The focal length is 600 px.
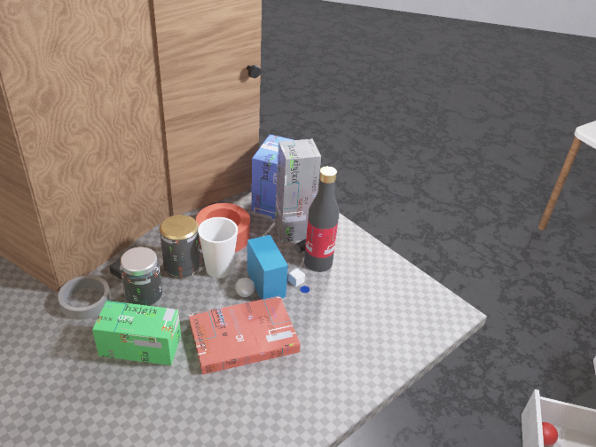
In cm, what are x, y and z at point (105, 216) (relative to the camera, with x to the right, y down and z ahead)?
(-37.7, -1.3, 116.4)

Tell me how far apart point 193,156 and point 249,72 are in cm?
21.6

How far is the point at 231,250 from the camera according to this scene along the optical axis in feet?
3.824

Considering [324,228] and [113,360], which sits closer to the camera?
[113,360]

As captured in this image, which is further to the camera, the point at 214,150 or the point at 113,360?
the point at 214,150

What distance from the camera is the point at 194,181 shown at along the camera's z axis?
4.322ft

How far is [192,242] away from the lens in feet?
3.764

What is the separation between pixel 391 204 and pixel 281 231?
4.367 feet

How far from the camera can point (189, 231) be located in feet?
3.737

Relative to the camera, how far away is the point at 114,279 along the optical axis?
1182 millimetres

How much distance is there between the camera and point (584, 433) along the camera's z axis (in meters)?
1.723

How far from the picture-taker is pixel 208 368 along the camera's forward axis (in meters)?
1.017

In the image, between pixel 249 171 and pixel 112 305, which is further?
pixel 249 171

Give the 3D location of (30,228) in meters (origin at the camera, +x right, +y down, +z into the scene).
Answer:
(-0.479, 0.009, 1.064)

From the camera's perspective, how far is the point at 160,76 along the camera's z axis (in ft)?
3.689

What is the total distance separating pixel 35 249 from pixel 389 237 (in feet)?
5.005

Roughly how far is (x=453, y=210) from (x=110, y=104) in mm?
1776
